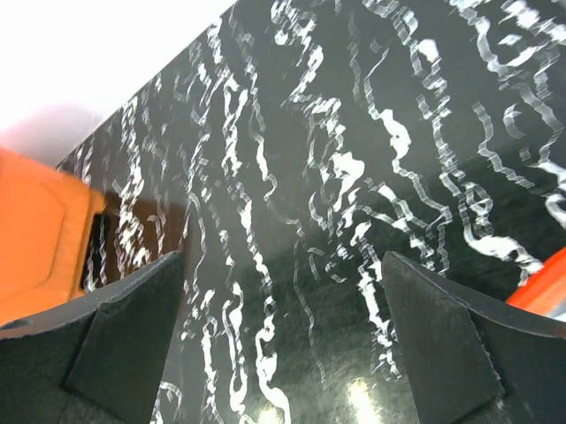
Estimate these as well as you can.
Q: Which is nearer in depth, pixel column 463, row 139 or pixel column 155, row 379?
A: Pixel column 155, row 379
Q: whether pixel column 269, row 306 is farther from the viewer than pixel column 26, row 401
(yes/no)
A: Yes
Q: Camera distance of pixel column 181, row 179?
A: 47.1 centimetres
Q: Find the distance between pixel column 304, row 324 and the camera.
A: 31.2 centimetres
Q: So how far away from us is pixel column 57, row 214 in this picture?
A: 50.0 centimetres
